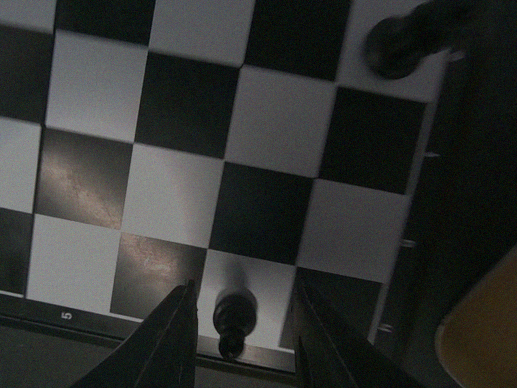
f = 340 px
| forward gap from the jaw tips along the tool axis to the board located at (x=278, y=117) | 4 cm |
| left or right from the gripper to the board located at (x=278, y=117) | right |
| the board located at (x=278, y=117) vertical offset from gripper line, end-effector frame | up: 4 cm |
